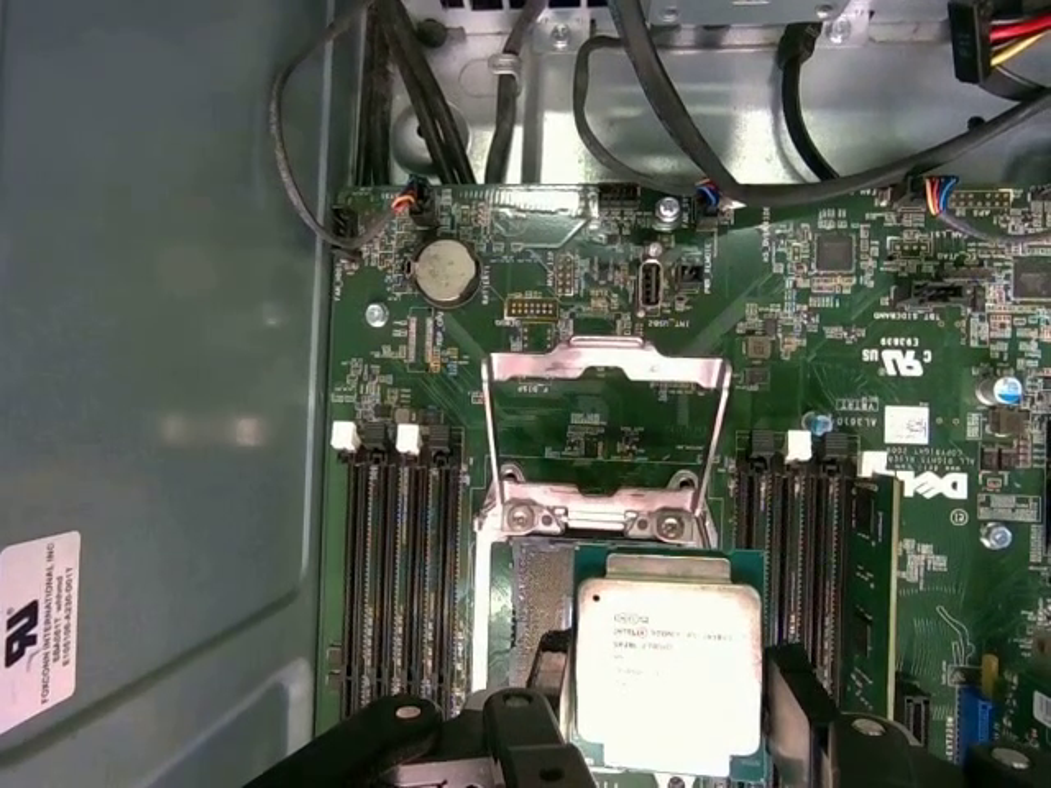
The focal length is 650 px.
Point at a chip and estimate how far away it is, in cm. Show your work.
Position in the image: (1030, 270)
Edge pixels: (1032, 258), (1032, 299)
Size in the image = 299 - 258 = 41 px
Physical size ≈ 1.3 cm
Depth = focal length · physical size / size in the image = 650 · 1.3 / 41 = 20.6 cm
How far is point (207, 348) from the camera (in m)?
0.157
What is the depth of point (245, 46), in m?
0.167
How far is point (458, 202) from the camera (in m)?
0.215
